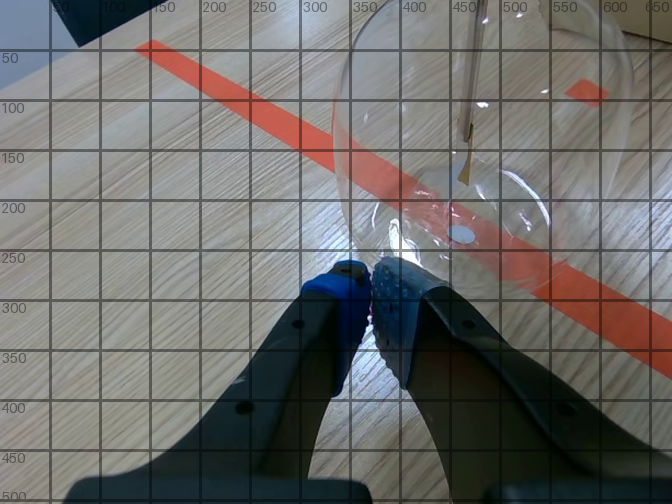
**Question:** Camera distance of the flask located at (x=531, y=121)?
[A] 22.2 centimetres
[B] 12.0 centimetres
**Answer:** A

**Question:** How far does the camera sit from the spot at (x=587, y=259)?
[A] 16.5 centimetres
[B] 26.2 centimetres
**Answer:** A

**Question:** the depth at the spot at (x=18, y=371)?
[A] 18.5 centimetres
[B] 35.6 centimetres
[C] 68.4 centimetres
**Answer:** A

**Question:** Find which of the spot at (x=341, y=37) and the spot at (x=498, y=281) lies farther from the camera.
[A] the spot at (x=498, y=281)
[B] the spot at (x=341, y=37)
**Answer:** B

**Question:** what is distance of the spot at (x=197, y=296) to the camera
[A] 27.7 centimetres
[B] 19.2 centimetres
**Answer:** B

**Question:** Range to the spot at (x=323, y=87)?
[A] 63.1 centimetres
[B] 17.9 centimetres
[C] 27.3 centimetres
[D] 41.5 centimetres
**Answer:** C

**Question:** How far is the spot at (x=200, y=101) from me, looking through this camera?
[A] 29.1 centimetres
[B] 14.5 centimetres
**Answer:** A

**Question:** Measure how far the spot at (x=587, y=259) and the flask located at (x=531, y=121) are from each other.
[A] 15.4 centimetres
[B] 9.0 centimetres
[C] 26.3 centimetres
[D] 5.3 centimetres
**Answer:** B

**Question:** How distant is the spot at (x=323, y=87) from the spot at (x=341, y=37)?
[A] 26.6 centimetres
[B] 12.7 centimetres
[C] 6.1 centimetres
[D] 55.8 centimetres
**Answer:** C

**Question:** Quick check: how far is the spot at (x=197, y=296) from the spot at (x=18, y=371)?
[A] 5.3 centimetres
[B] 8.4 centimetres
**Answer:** B

